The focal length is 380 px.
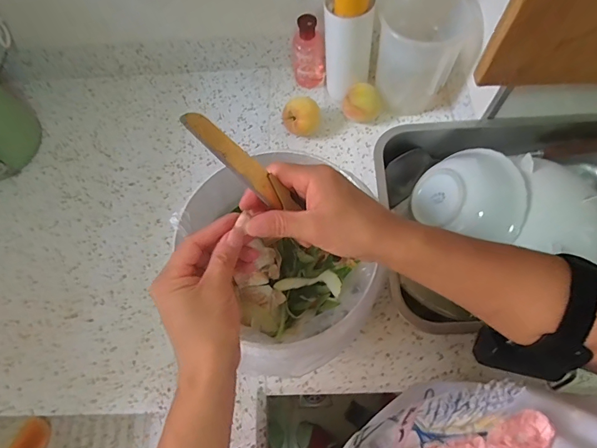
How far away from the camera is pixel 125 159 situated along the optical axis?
67.5 cm

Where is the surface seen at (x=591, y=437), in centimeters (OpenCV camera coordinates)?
(16.0, 11.6, 20.9)

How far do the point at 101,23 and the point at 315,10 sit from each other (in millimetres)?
365

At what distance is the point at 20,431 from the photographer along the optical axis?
2.244 ft

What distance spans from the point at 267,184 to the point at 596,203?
0.411 meters

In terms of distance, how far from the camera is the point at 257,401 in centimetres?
51.3

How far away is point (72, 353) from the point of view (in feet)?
1.820

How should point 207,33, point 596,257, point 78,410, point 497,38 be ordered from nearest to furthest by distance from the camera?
1. point 497,38
2. point 596,257
3. point 78,410
4. point 207,33

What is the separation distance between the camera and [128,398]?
0.528 m

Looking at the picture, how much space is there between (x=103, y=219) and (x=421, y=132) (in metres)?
0.522

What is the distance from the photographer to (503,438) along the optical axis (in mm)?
238

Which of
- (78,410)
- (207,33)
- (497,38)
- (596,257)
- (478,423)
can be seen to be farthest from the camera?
(207,33)

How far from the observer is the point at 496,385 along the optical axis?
0.300 m

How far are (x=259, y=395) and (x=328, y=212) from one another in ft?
1.121

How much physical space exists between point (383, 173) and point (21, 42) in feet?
2.237

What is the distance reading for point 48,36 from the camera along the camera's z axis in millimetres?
678

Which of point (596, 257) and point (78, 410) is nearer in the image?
point (596, 257)

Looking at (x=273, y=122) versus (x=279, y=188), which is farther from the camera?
(x=273, y=122)

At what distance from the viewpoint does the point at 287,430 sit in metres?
1.137

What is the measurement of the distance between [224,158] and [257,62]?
517 mm

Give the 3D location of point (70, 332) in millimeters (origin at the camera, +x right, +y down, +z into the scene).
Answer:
(-337, 160, 565)

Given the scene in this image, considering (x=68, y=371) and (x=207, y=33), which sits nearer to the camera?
(x=68, y=371)

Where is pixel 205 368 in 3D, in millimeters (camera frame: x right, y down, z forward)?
(-65, 101, 267)
